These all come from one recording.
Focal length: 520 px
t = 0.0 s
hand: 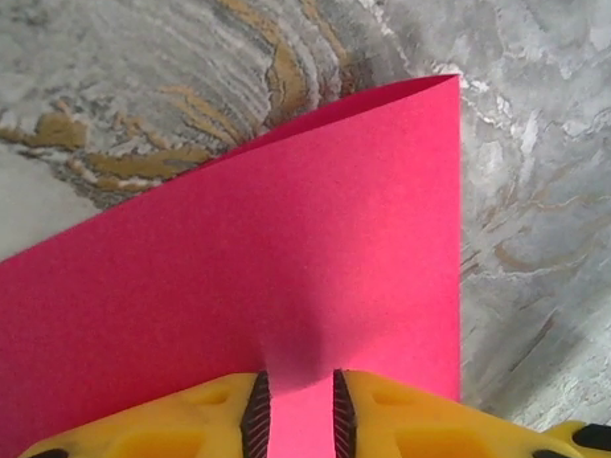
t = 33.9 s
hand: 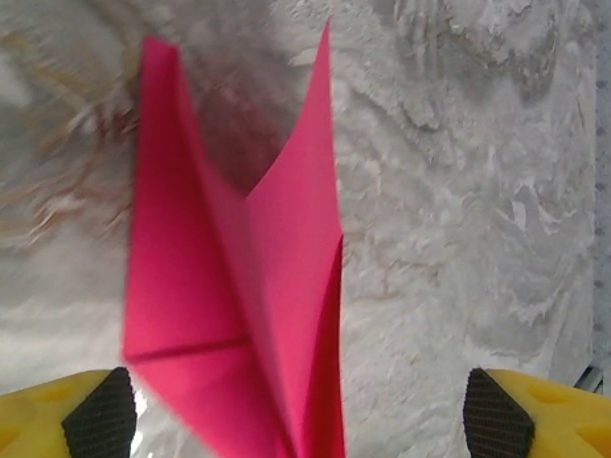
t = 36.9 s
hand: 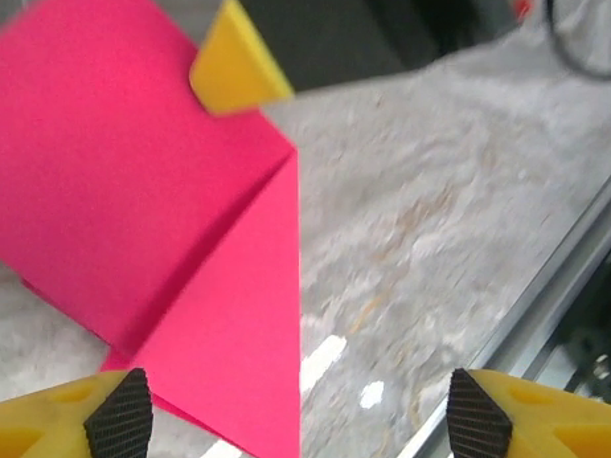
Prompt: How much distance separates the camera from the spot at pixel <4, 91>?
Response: Around 150 millimeters.

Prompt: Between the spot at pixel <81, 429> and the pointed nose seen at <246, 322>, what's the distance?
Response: Around 118 millimeters.

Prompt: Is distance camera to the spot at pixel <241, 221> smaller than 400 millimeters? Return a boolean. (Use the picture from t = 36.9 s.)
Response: True

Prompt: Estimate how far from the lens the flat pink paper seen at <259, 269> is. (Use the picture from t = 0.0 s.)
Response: Around 81 millimeters.

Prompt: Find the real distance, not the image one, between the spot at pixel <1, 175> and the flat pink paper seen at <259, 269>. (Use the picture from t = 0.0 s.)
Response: Around 38 millimeters.

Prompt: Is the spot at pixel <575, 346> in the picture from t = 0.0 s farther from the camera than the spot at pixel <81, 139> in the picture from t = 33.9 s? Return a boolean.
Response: True

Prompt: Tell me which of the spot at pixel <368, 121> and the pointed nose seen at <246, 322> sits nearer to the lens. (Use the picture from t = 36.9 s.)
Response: The pointed nose seen at <246, 322>.

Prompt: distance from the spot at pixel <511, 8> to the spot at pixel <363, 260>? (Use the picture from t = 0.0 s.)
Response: Around 55 millimeters.

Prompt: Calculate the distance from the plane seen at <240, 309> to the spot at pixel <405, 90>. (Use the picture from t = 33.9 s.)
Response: Around 142 millimeters.

